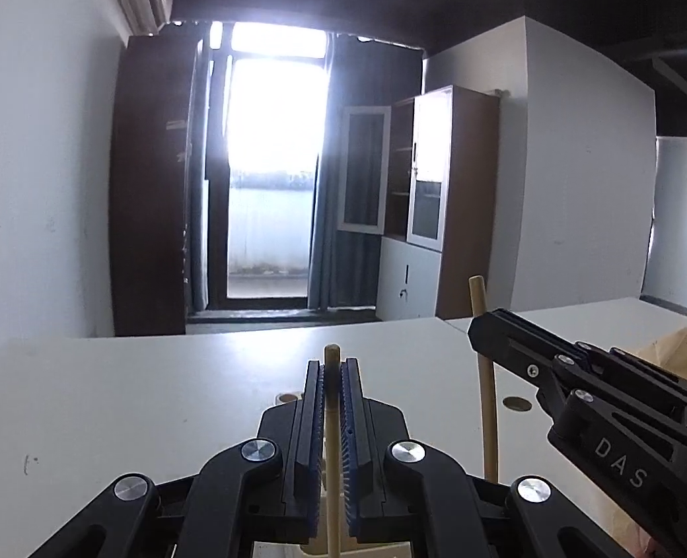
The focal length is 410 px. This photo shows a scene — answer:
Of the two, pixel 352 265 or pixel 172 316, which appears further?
pixel 352 265

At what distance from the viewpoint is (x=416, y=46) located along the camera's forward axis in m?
2.789

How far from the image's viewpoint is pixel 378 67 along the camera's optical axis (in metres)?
2.773

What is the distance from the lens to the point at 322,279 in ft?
10.104

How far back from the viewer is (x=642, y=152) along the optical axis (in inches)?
90.27

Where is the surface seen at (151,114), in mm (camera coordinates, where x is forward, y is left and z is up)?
(1720, 941, 812)

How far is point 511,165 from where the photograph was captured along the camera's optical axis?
7.046 ft

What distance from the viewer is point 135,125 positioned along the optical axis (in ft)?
5.611

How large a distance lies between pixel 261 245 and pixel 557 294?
2.172m

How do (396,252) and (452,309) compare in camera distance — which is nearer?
(452,309)

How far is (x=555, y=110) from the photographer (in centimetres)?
200.5

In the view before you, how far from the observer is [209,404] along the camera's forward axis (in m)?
0.590

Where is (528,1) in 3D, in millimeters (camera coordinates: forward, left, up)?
(1946, -1207, 1768)

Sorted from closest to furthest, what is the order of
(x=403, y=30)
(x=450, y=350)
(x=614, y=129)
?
(x=450, y=350)
(x=614, y=129)
(x=403, y=30)

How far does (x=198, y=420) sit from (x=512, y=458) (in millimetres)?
456

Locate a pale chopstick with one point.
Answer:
(333, 500)

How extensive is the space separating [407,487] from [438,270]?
230.0 cm

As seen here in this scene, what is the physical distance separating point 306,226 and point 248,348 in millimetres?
2409
